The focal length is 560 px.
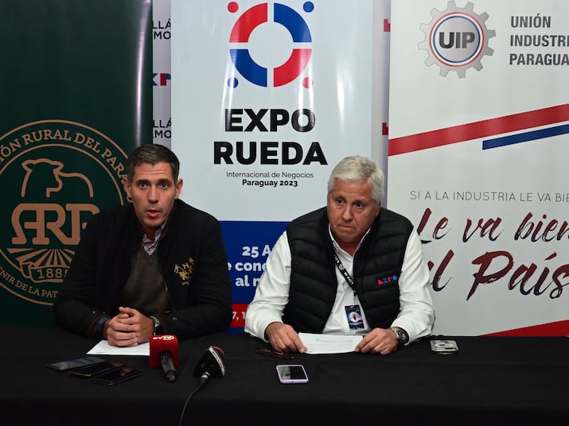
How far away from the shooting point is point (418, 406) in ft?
4.53

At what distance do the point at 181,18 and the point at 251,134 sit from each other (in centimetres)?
78

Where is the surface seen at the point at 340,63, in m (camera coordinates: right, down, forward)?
(0.32, -0.87, 3.25)

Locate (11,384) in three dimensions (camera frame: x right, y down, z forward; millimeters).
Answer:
(-724, 455, 1474)

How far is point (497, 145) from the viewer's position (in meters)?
3.22

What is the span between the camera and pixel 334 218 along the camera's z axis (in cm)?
225

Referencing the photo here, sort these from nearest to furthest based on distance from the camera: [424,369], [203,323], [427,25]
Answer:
[424,369], [203,323], [427,25]

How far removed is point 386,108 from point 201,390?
2.52 meters

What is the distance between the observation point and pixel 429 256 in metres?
3.28

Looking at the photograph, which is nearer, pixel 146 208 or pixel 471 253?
pixel 146 208

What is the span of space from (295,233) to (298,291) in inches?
9.7

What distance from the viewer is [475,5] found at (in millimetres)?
3195

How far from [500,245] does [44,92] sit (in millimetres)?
2872

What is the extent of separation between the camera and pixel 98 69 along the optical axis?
3.37 m

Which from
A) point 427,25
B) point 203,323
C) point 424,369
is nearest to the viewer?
point 424,369

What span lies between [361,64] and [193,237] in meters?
1.55

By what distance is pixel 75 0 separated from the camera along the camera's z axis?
131 inches

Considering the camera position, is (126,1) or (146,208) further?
(126,1)

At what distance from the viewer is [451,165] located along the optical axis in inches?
128

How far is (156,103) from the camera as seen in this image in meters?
3.58

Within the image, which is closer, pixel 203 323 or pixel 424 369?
pixel 424 369

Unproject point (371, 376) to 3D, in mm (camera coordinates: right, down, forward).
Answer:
(242, 457, 1566)

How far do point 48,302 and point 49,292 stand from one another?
61 millimetres
